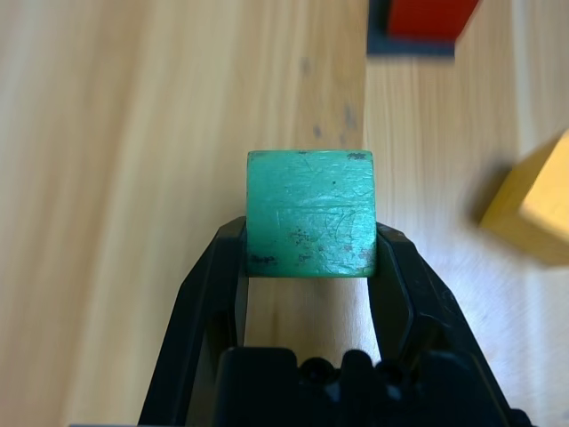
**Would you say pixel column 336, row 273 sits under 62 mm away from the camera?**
no

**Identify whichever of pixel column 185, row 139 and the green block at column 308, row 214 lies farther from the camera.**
pixel column 185, row 139

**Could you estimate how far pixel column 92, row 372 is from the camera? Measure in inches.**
6.8

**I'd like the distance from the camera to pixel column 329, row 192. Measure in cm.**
10.6

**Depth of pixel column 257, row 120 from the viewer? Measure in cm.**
19.7

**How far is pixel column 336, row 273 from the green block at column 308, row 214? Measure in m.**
0.019

